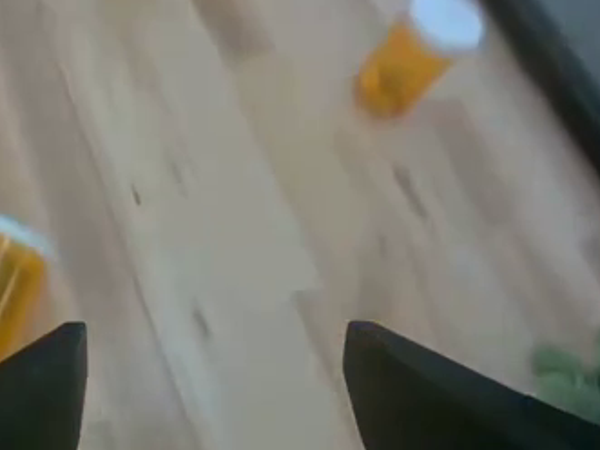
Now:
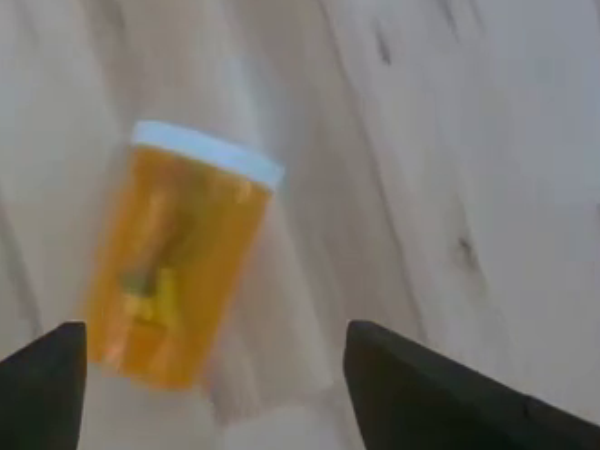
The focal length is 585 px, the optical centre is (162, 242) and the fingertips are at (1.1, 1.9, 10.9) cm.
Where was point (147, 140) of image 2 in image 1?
out of view
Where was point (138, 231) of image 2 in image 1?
out of view
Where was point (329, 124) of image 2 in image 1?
[100, 239]
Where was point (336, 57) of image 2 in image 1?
[105, 199]
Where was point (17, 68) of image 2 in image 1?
out of view
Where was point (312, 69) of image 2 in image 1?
[89, 206]
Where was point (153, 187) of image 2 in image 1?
out of view
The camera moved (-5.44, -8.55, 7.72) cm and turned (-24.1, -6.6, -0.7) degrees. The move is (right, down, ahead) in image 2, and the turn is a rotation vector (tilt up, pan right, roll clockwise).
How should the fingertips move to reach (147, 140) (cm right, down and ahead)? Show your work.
Match in image 1: out of view, so can't triangulate
Depth by eye: about 18.3 cm
Right of the camera = (x - centre x) * depth / focal length = (147 - 162) * 18.3 / 585 = -0.5 cm
Down from the camera = (y - centre y) * depth / focal length = (140 - 242) * 18.3 / 585 = -3.2 cm
Offset = (right, down, depth) - fingertips = (-0.5, -3.2, 18.3) - (1.1, 1.9, 10.9) = (-1.6, -5.1, 7.4) cm
Would the fingertips close on that exact spot? no
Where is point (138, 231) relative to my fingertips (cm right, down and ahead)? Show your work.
Match in image 1: out of view, so can't triangulate
Depth by eye: about 17.5 cm
Right of the camera = (x - centre x) * depth / focal length = (138 - 162) * 17.5 / 585 = -0.7 cm
Down from the camera = (y - centre y) * depth / focal length = (231 - 242) * 17.5 / 585 = -0.3 cm
Offset = (right, down, depth) - fingertips = (-0.7, -0.3, 17.5) - (1.1, 1.9, 10.9) = (-1.8, -2.2, 6.6) cm
Would the fingertips close on that exact spot? no
